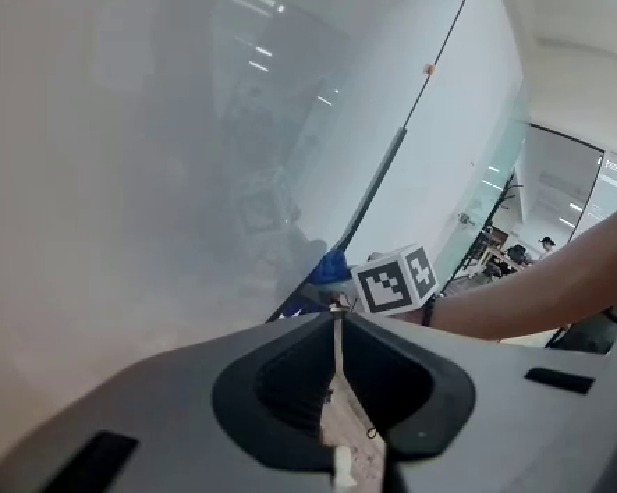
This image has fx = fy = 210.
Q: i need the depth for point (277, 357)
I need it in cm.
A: 7.4 cm.
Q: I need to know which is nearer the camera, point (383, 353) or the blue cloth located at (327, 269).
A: Point (383, 353).
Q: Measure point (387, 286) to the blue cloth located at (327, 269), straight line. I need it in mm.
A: 133 mm.
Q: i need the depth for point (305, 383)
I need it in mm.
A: 90 mm.
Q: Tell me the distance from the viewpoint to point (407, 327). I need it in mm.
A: 84 mm.
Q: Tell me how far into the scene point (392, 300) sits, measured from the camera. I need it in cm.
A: 21.9 cm.
